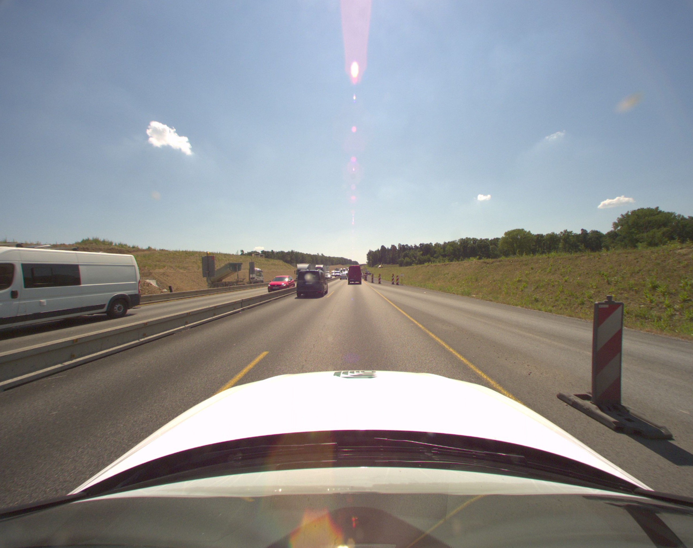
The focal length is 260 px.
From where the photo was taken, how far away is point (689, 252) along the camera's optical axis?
10.7m

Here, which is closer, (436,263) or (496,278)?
(496,278)

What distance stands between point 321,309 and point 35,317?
8.55 metres

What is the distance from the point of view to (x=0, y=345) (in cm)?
611

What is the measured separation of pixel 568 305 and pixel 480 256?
66.0 ft

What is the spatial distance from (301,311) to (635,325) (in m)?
10.5

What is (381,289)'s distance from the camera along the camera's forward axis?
82.3 feet

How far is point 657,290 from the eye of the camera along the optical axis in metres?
9.66

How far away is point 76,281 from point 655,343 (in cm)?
1552

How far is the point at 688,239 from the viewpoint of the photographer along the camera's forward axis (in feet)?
42.2

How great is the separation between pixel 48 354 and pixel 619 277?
1839 centimetres

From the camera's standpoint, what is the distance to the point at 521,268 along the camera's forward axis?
19827 millimetres

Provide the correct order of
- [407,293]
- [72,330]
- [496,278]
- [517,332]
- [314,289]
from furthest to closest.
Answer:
[496,278], [407,293], [314,289], [72,330], [517,332]

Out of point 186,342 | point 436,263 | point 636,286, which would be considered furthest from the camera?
point 436,263

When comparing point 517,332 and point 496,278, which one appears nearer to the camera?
point 517,332

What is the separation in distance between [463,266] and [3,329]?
33.3 m

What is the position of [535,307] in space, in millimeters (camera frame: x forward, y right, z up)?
(11112, 7899, -1488)

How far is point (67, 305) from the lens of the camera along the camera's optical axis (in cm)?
809

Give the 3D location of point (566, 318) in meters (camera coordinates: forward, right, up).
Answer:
(8.36, 6.94, -1.47)

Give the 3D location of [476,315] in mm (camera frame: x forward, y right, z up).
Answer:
(9161, 4407, -1502)

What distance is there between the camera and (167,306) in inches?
531

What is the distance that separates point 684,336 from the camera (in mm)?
6112
